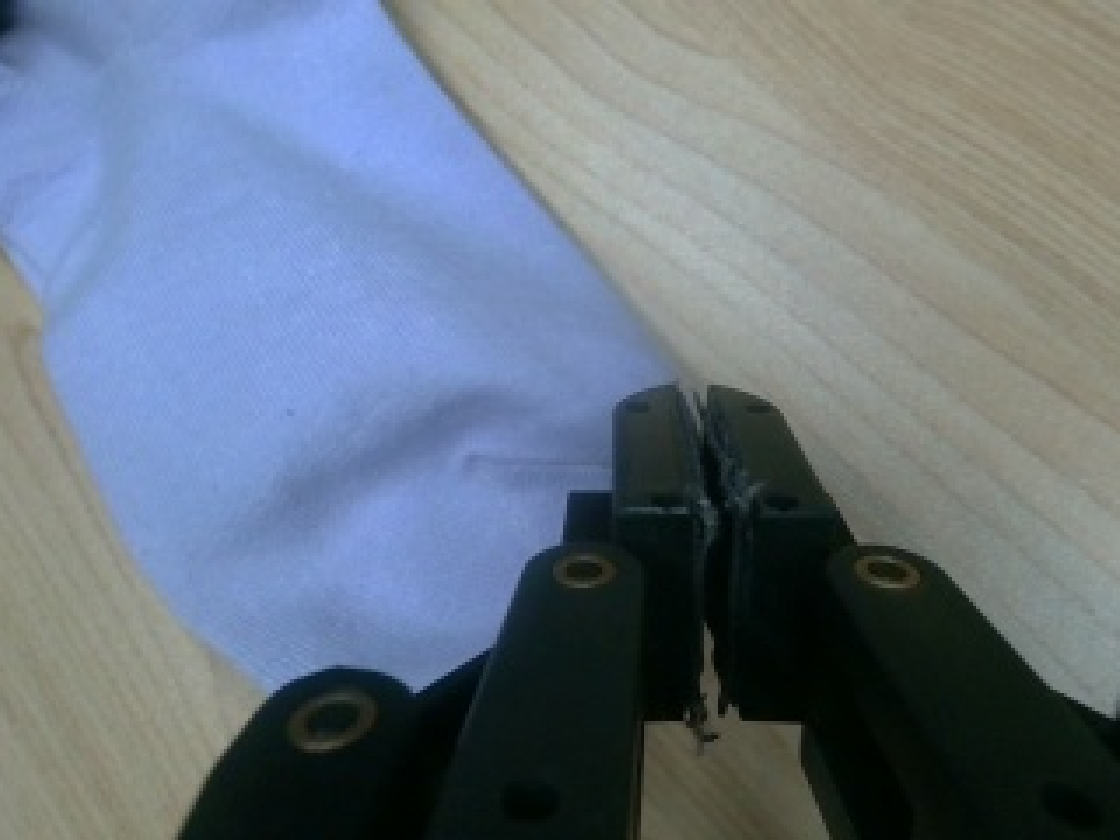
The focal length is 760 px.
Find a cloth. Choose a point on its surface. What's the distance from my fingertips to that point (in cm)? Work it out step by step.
Where the fingertips would meet: at (674, 463), depth ≈ 11.2 cm
Cloth: at (351, 351), depth ≈ 10.0 cm
Ahead = object depth − fingertip depth = 10.0 − 11.2 = -1.2 cm
Right of the fingertips ≈ -4.3 cm
Down from the fingertips ≈ -1.5 cm
Total distance = √(ahead² + right² + down²) = √((-1.2)² + (-4.3)² + (-1.5)²) = 4.7 cm
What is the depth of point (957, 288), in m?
0.129
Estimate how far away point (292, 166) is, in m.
0.120
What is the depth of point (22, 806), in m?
0.116
